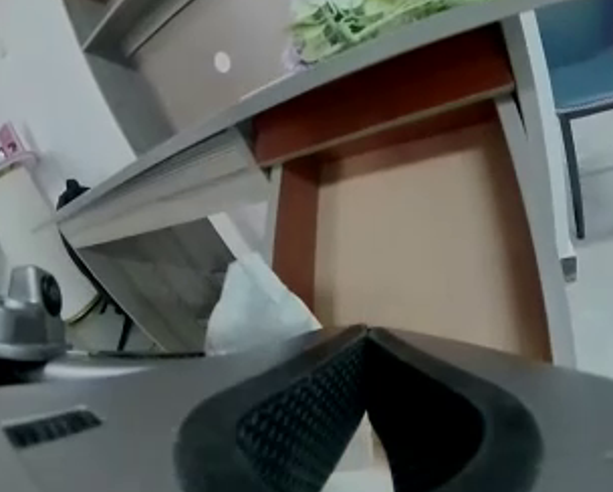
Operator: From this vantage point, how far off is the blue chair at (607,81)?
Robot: 48.1 centimeters.
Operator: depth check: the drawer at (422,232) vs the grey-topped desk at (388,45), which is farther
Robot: The drawer.
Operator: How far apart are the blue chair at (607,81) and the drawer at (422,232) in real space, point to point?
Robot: 86.6 centimeters.
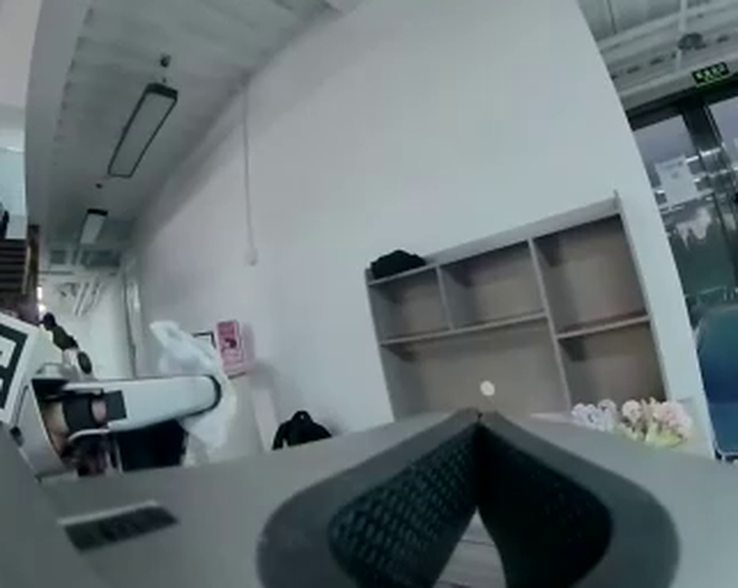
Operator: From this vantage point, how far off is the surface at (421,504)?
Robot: 8.8 centimeters.
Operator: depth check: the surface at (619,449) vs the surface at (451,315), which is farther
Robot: The surface at (451,315).
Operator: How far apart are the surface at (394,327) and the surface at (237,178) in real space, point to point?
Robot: 158.6 centimeters.
